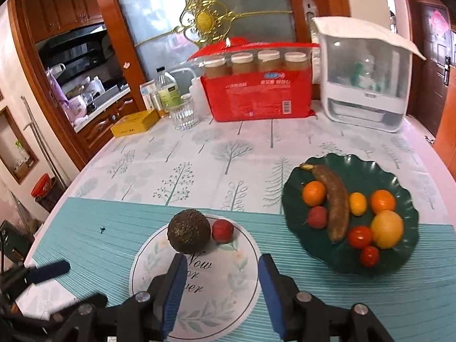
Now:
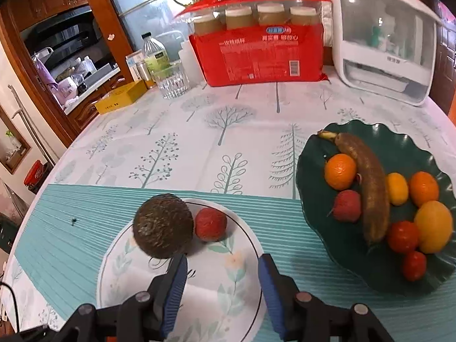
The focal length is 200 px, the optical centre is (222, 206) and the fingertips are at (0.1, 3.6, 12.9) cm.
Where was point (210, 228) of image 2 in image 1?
[222, 233]
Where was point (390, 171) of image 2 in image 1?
[352, 191]
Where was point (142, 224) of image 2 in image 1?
[178, 228]
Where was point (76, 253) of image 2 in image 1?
[106, 255]
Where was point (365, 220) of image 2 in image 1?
[329, 226]
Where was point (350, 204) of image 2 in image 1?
[318, 216]
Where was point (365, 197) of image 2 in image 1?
[330, 211]
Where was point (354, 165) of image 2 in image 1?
[323, 188]
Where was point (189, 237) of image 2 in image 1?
[207, 240]
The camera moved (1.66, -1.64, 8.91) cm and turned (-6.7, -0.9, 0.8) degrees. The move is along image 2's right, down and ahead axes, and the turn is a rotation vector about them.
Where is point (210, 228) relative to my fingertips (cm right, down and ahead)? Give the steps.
In image 1: (222, 233)
Lens distortion: small
With the camera's turn undone = (222, 233) rotated by (6.7, 0.9, -0.8) degrees = (225, 209)
Disparity in y = 209 - 228 = -19 px
Pixels from centre = 209 - 206 = 3 px
Depth = (focal length × move down - pixels from centre × move ahead) / disparity = (200 × (-1.64) - 3 × 8.91) / (-19) = (-328 - 26.73) / (-19) = -354.73 / (-19) = 18.7 cm
Right of the camera = (x - centre x) × depth / focal length = (210 - 222) × 18.7 / 200 = -1.1 cm
Down from the camera = (y - centre y) × depth / focal length = (228 - 206) × 18.7 / 200 = 2.1 cm
From the fingertips = (right, down, depth) - fingertips = (-1.1, 2.1, 18.7) - (0.1, 3.6, 12.9) = (-1.2, -1.5, 5.8) cm
Would closing now pinch that exact spot? no
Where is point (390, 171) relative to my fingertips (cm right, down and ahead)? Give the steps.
In image 1: (352, 191)
Lens distortion: too large to triangulate
Estimated depth ≈ 18.4 cm
Right of the camera ≈ 21.3 cm
Down from the camera ≈ -4.4 cm
From the fingertips = (right, down, depth) - fingertips = (21.3, -4.4, 18.4) - (0.1, 3.6, 12.9) = (21.2, -8.0, 5.5) cm
Would closing now pinch that exact spot? no
